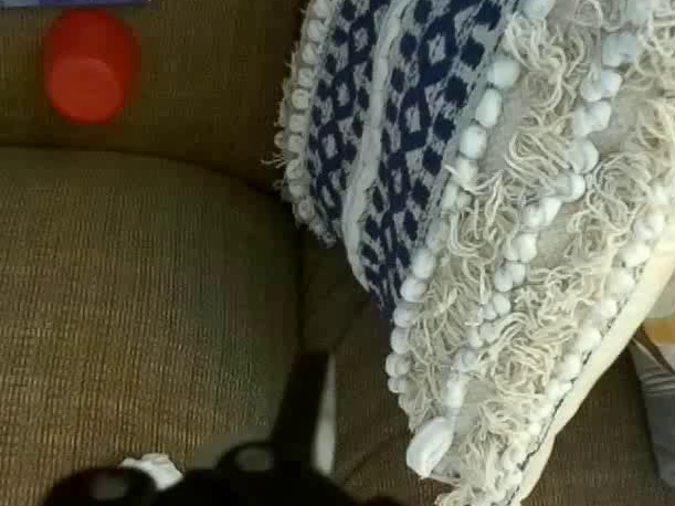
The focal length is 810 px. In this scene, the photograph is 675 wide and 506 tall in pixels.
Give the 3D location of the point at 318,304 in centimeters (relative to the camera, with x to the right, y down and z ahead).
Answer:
(-1.7, 4.8, 75.3)

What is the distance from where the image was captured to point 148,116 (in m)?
0.75

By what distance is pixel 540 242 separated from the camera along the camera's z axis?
404mm

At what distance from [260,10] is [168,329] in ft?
0.92

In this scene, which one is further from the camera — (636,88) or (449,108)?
(449,108)

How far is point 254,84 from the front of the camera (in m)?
0.74

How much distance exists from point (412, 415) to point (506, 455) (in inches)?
2.80

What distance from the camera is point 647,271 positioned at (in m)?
0.38

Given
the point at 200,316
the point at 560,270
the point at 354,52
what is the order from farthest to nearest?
the point at 200,316
the point at 354,52
the point at 560,270

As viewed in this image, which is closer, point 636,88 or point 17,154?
point 636,88

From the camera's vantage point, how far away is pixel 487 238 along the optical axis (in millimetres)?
427

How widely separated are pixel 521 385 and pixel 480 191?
0.11 meters

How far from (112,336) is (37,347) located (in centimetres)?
5.2

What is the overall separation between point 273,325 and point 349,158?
0.575 ft

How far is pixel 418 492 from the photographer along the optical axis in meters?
0.62

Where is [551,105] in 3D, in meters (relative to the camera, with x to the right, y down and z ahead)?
(0.103, -0.070, 0.385)

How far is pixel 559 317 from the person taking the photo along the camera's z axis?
40.8 cm

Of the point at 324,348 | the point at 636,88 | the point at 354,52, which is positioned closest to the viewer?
the point at 636,88

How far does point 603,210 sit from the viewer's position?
14.85 inches

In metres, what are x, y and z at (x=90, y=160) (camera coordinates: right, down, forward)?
(-0.217, -0.081, 0.739)

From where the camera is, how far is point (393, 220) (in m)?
0.53

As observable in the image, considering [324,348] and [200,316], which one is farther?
[324,348]

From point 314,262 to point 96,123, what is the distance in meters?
0.23
